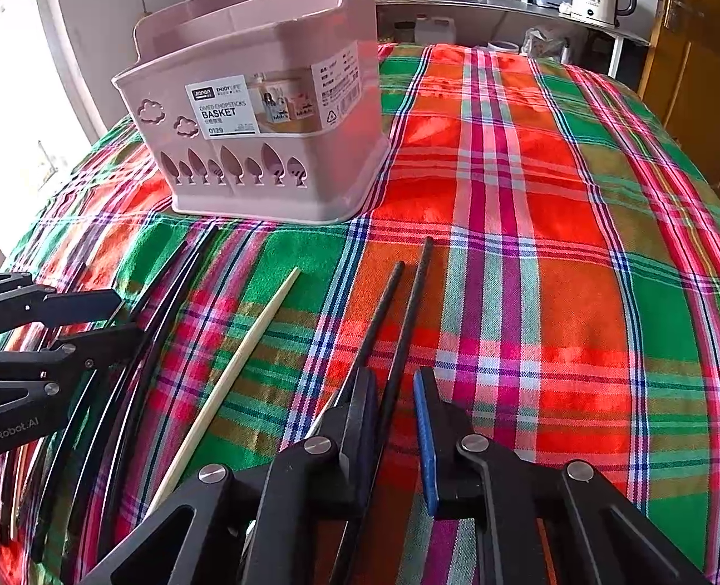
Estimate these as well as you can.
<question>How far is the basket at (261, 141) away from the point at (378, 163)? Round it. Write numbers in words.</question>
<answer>Three inches</answer>
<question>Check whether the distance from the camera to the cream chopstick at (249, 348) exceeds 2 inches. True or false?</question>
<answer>True</answer>
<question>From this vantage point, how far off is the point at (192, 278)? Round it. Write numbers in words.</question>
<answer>Seven inches</answer>
